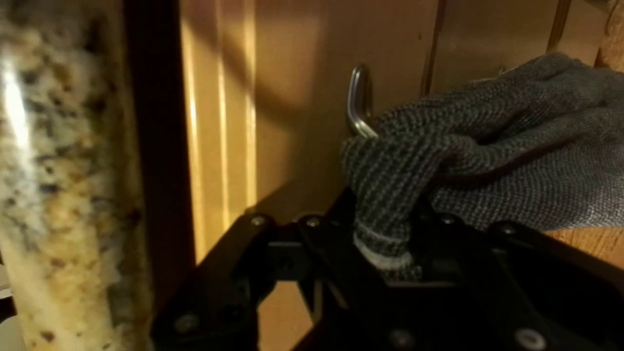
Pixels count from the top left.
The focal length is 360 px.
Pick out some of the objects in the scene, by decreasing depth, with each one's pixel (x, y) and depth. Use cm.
1. metal hook: [359, 100]; 17.0 cm
2. wooden cabinet: [266, 82]; 13.5 cm

